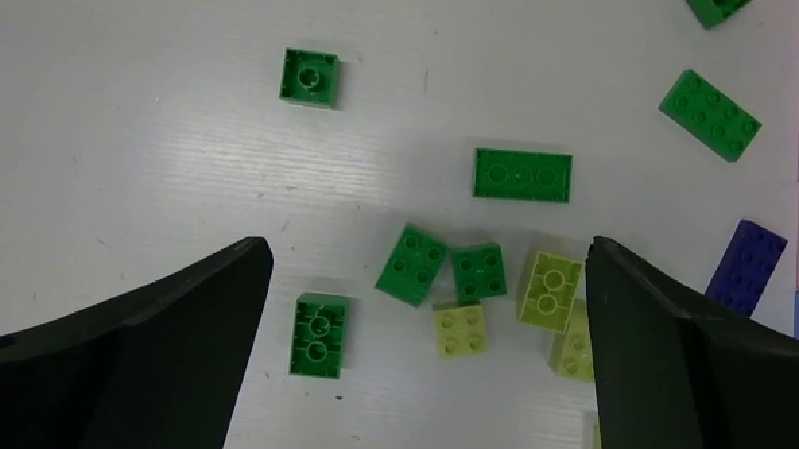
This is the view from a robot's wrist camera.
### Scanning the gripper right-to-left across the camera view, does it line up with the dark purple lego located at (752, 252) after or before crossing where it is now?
before

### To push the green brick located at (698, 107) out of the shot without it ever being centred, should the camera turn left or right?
left

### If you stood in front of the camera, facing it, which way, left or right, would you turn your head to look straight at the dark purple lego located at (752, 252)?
left

